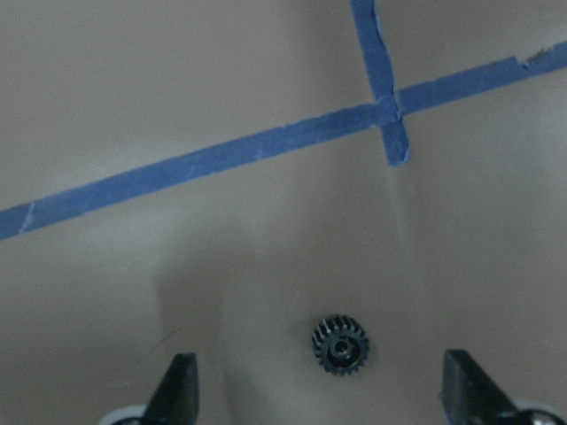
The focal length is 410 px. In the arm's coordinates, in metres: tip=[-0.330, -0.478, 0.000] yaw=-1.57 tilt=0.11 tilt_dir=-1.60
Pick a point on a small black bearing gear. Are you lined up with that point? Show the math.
Small black bearing gear: pixel (340, 345)
Where the gripper would land: (315, 355)
Offset right in the image ≈ 0.010 m
Offset up in the image ≈ 0.003 m
Image right, in the arm's axes = (cos(yaw), sin(yaw)) = (cos(-1.57), sin(-1.57)) = (0.001, -1.000)
Image up, in the arm's axes = (-sin(yaw), cos(yaw)) = (1.000, 0.001)
Move = offset right × image right + offset up × image up = 0.010 × (0.001, -1.000) + 0.003 × (1.000, 0.001) = (0.003, -0.010) m
Goal = tip + move = (-0.330, -0.478) + (0.003, -0.010) = (-0.327, -0.488) m
Length of the move = √(0.003² + (-0.010)²) = 0.010 m
Lined up (within 0.02 m)? 0.010 < 0.02, so yes
